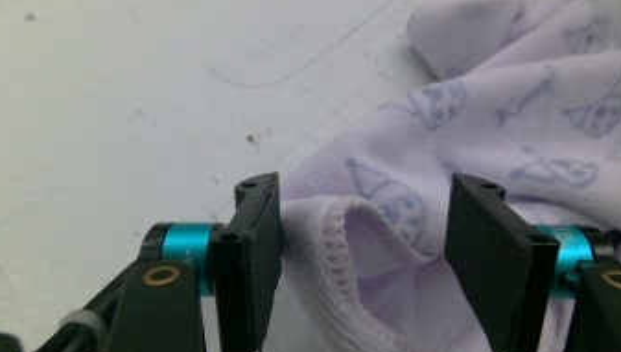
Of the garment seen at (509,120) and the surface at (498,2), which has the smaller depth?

the garment seen at (509,120)

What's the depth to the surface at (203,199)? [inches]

~6.8 in

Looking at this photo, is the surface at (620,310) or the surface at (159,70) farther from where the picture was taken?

the surface at (159,70)

